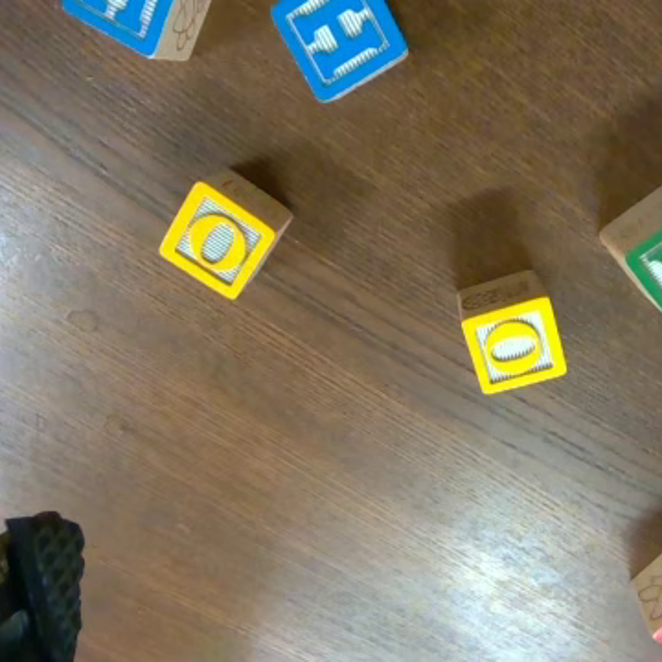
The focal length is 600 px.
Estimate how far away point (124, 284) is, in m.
0.24
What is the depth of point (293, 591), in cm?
29.8
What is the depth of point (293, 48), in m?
0.17
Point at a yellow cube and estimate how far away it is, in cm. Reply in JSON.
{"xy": [506, 309], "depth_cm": 19.9}
